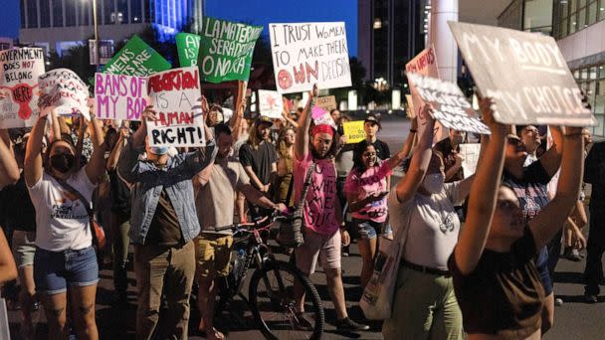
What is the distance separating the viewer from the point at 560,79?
2.57 m

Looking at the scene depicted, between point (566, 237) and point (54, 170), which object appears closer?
point (54, 170)

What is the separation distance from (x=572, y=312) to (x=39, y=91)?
557 centimetres

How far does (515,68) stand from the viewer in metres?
2.41

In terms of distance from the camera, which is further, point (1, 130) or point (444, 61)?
point (444, 61)

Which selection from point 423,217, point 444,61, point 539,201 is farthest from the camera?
point 444,61

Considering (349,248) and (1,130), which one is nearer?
(1,130)

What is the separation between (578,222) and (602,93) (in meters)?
20.1

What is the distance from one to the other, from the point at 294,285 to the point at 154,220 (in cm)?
159

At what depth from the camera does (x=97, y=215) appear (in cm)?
856

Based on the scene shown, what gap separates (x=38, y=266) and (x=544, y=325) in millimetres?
3636

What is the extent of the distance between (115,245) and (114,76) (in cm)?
228

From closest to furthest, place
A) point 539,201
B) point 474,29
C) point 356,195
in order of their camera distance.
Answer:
point 474,29, point 539,201, point 356,195

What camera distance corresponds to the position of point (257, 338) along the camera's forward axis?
218 inches

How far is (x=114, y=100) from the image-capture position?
522 cm

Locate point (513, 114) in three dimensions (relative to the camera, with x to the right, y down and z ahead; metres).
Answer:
(0.81, -0.21, 2.23)

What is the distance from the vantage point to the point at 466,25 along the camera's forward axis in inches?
93.6

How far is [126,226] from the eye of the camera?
6.70 metres

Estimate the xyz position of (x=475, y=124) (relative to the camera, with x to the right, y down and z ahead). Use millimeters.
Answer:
(936, -245, 3141)

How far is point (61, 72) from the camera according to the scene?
4680 mm

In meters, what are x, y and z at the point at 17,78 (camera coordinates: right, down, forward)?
(-2.70, -0.87, 5.48)

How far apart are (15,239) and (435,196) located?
3949 millimetres

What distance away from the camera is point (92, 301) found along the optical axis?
4402mm
